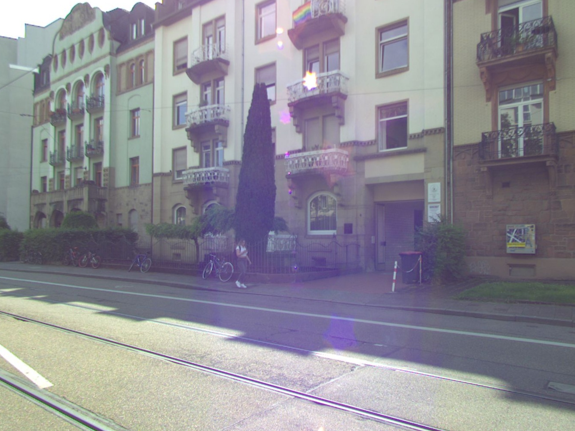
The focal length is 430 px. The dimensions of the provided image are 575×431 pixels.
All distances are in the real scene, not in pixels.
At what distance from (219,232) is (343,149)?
6.85 metres

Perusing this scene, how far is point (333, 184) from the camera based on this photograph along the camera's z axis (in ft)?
62.8

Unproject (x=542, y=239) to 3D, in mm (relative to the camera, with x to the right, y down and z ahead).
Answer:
(8969, 823, 15073)

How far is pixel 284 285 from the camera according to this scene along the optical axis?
1463 centimetres

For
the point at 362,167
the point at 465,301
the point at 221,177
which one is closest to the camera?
the point at 465,301

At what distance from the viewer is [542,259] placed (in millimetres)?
15007

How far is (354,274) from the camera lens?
18.3 meters

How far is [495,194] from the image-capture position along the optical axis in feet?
52.7

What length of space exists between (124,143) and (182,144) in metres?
6.70

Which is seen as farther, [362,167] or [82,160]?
[82,160]

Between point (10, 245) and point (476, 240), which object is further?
point (10, 245)

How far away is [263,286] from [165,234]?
8.16m

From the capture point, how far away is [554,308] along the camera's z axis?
941 centimetres

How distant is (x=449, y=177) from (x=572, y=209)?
434 centimetres

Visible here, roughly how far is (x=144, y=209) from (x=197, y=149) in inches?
270

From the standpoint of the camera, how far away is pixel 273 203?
16.8 meters

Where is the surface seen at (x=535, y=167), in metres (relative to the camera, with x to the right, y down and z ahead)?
(8.87, -1.65, 15.39)

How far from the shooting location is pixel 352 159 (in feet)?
64.3

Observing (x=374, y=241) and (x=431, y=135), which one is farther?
(x=374, y=241)

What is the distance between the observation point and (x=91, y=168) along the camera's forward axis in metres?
34.0

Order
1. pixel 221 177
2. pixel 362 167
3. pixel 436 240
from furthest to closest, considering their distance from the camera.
1. pixel 221 177
2. pixel 362 167
3. pixel 436 240

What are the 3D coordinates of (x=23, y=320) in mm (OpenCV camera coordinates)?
(-5086, 1952, 8219)

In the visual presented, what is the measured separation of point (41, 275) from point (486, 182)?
19732mm
